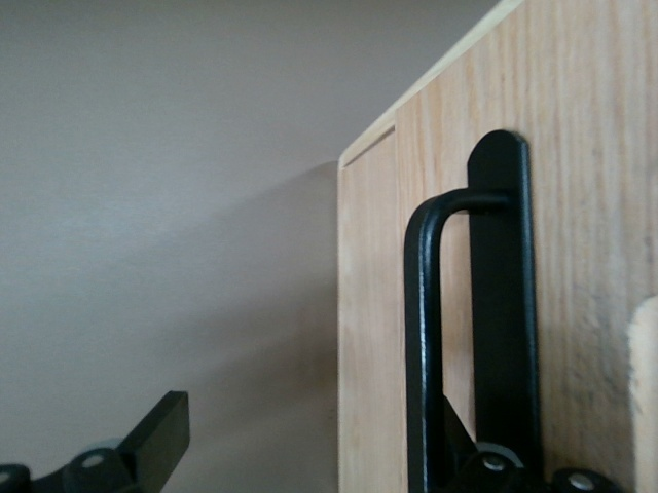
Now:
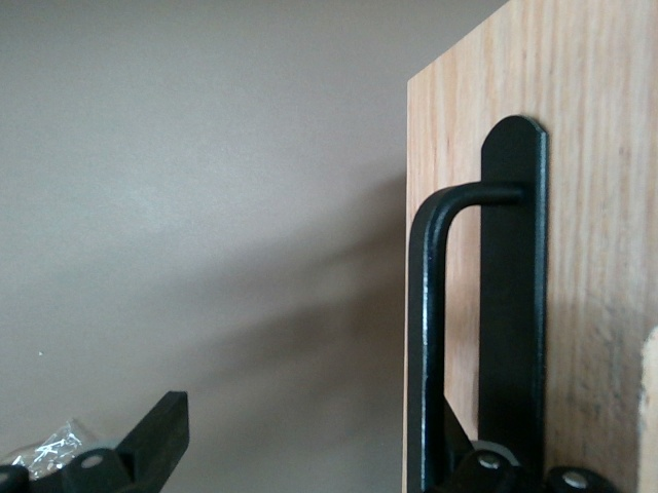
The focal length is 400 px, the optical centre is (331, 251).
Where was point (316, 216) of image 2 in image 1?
[144, 246]
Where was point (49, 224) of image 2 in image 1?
out of view
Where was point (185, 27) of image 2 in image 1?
out of view
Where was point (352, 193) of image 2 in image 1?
[187, 221]
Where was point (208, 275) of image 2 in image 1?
[5, 313]
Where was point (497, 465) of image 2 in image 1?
on the gripper
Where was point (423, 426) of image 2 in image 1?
on the gripper
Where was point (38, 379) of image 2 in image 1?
out of view
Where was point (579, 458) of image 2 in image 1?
on the gripper
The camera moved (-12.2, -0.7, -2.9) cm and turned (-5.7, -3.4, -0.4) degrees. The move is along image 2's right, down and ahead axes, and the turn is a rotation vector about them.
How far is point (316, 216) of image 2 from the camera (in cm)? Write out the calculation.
Match in image 1: (144, 246)
Lens distortion: small
Without the rotation = (144, 246) rotated by (5.7, 3.4, 0.4) degrees = (171, 205)
Shift in x = 171 - 316 = -145 px
Pixels from centre = 171 - 331 = -160 px
Depth = (focal length · move right - pixels from centre · move ahead) / shift = (400 · (-12.2) - (-160) · (-2.9)) / (-145) = (-4880 - 464) / (-145) = -5344 / (-145) = 36.9 cm
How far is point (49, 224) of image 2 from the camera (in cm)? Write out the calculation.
Match in image 1: out of view, so can't triangulate
Depth by eye ≈ 31.8 cm
